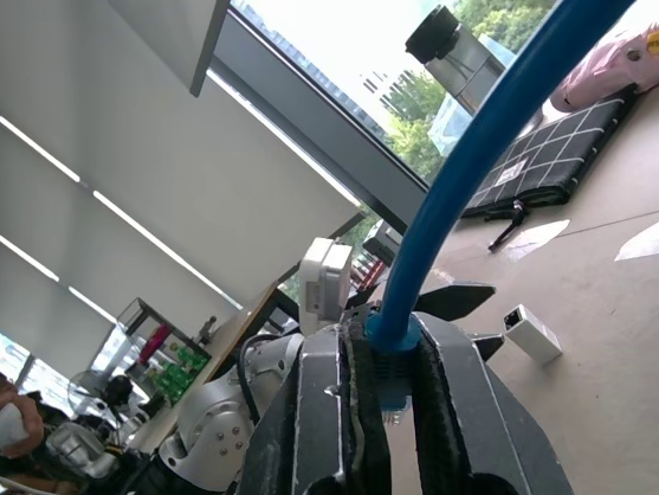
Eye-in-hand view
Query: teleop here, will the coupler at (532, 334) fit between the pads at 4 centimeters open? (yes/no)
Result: yes
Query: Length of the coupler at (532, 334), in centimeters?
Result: Roughly 4 centimeters.
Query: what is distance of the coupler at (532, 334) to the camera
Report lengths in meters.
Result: Roughly 0.31 meters from the viewpoint.
